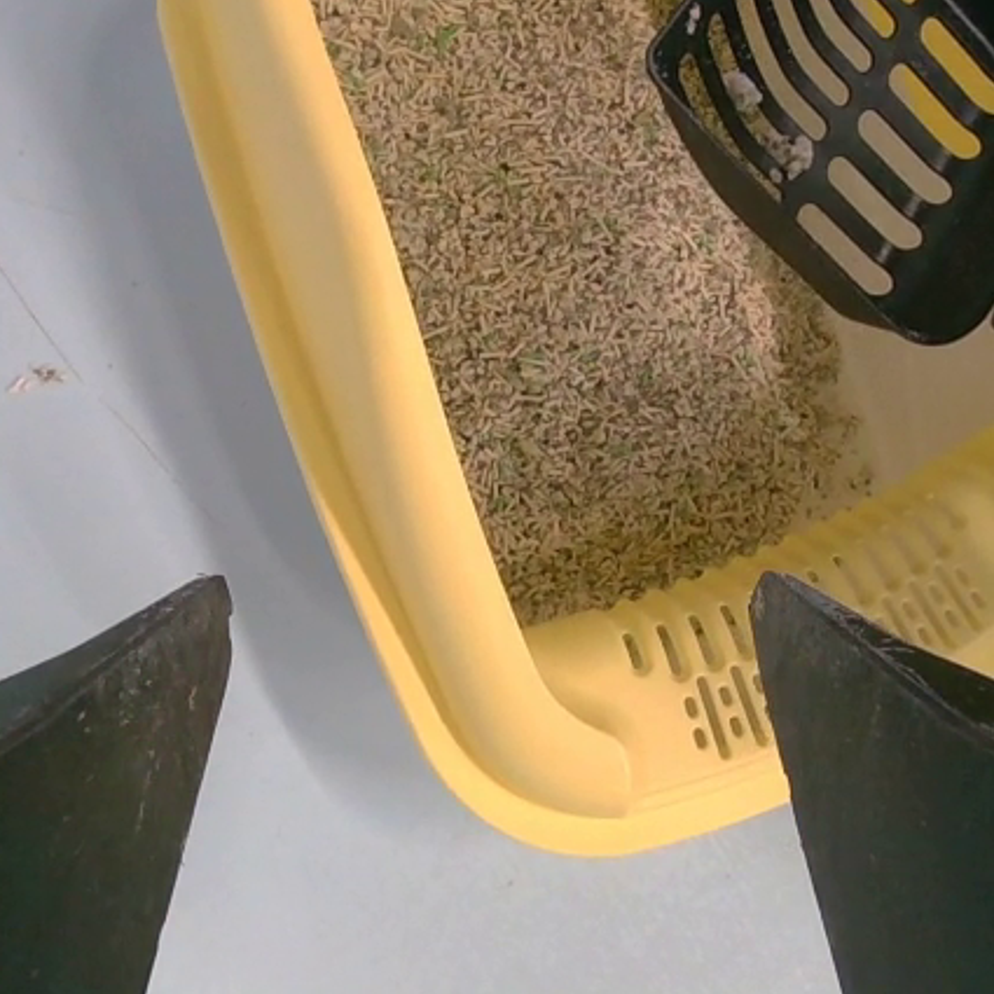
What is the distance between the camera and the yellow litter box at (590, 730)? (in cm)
26.2
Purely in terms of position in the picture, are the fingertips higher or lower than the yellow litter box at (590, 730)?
higher
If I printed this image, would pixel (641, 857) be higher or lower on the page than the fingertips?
lower
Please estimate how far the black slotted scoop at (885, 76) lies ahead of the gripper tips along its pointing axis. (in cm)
15.5
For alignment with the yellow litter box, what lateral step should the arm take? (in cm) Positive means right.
3.0
